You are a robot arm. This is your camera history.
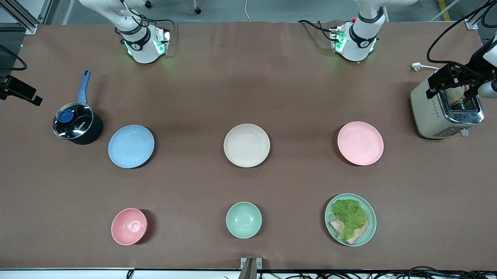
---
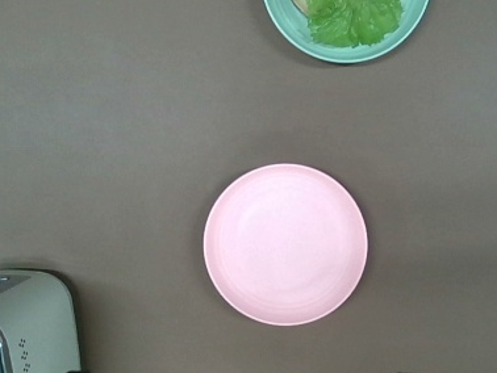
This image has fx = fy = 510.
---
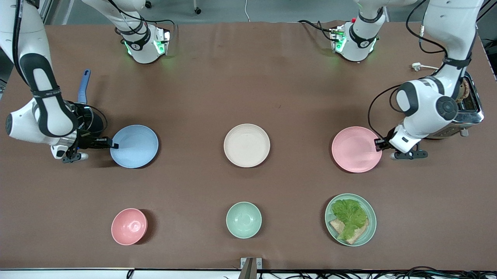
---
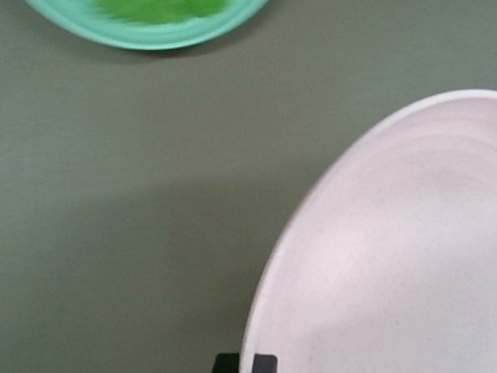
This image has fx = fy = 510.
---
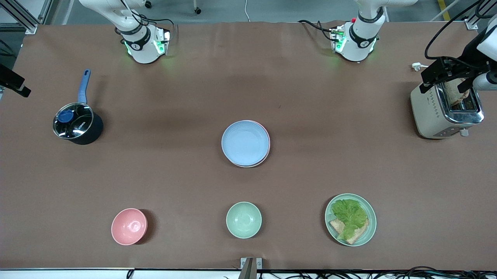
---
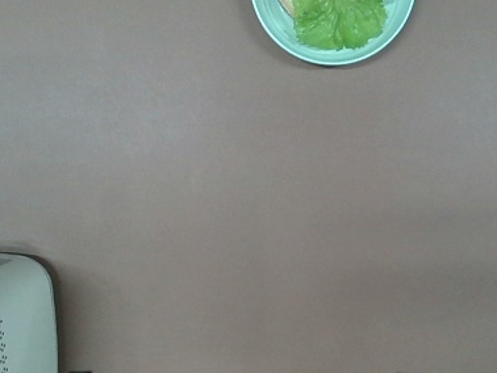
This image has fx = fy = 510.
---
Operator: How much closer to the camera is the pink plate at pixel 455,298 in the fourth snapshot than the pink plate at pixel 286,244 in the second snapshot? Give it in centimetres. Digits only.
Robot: 43.0
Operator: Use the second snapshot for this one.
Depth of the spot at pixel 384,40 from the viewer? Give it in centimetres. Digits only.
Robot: 60.3
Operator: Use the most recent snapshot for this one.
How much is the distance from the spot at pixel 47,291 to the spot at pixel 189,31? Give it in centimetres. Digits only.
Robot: 37.0
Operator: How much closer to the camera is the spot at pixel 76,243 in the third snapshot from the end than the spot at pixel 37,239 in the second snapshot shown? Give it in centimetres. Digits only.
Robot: 30.0
